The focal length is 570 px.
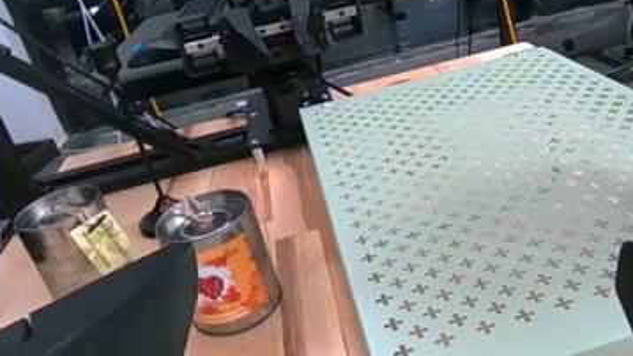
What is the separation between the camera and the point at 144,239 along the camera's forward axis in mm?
643

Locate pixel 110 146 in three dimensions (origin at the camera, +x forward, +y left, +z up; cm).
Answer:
(92.0, 31.8, 5.0)

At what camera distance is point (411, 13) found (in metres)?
3.434

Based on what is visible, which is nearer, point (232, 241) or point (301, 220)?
point (232, 241)

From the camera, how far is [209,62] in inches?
22.69

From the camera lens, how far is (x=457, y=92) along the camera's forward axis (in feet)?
1.383

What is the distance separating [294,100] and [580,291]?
0.565 m

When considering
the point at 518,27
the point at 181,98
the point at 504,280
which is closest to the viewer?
the point at 504,280

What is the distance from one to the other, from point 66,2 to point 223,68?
3.404 m

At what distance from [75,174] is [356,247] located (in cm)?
65.4

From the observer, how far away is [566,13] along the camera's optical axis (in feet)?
11.115

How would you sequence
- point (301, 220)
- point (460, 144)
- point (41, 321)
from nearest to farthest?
1. point (41, 321)
2. point (460, 144)
3. point (301, 220)

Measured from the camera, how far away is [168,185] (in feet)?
2.506

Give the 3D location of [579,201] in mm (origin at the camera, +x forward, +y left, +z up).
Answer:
(267, -127, -11)

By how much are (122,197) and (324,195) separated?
49.4 centimetres

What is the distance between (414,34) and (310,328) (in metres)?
3.246

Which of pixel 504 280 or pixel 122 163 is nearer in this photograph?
pixel 504 280

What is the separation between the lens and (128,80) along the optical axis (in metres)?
1.114

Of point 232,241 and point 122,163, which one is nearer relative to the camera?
point 232,241

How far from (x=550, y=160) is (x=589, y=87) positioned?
0.101 metres

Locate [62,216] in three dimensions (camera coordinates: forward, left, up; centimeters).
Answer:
(51.9, 22.0, -3.4)

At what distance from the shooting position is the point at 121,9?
3557mm

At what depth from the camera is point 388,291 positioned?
24.5 cm
